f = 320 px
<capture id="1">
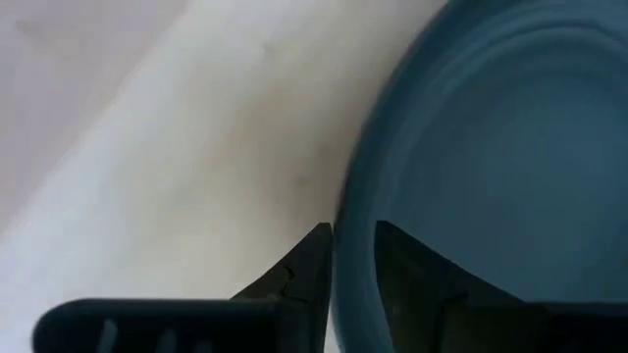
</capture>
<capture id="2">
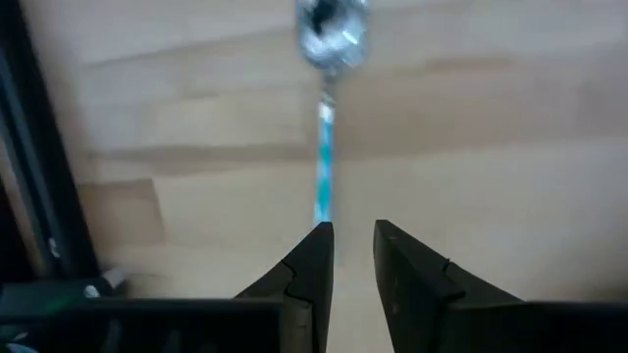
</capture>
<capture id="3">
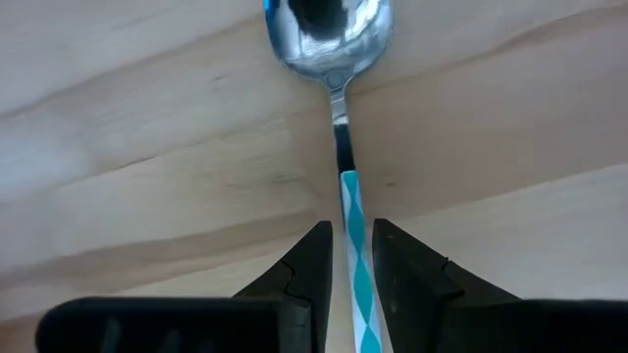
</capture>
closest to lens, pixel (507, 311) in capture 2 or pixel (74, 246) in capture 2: Pixel (507, 311) in capture 2.
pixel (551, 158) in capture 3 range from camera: 0.111 meters.
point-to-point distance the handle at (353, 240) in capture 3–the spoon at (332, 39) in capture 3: 0.068 meters.
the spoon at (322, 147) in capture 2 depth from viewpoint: 0.198 meters.
